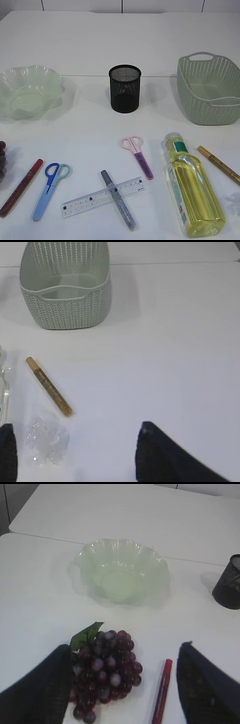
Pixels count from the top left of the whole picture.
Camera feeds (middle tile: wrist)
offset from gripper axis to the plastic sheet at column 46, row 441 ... 3.5 cm to the left, 16.9 cm down.
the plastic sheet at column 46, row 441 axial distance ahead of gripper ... 20.8 cm.
